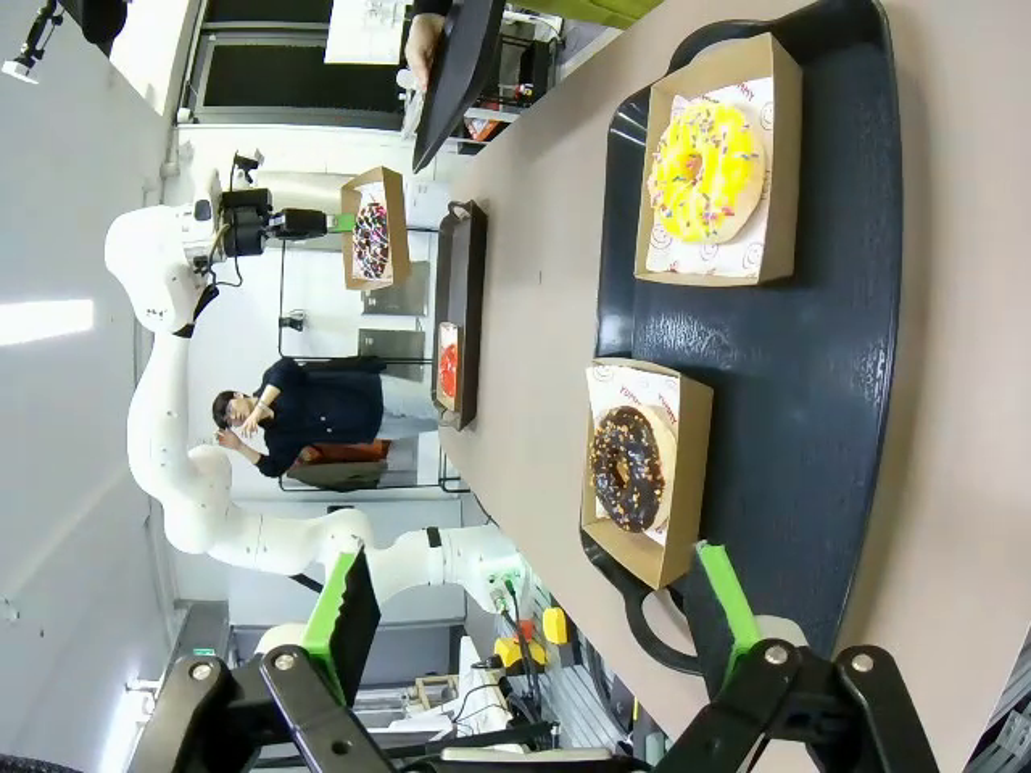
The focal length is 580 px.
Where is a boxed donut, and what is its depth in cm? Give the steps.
Location: (650, 414)
Opposite edges: (642, 580), (650, 362)
Span in the image = sqrt((650 - 642)**2 + (580 - 362)**2) = 218 px
Physical span ~ 15.2 cm
Depth = focal length * physical span / span in the image = 580 * 15.2 / 218 = 40.4 cm
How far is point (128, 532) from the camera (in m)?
3.09
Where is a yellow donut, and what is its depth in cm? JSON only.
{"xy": [706, 176], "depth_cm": 31.0}
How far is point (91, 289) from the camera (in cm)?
259.5
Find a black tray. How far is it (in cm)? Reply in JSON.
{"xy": [793, 353], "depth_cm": 29.8}
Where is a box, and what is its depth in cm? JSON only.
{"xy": [735, 63], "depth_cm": 29.8}
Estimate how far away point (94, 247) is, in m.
2.58
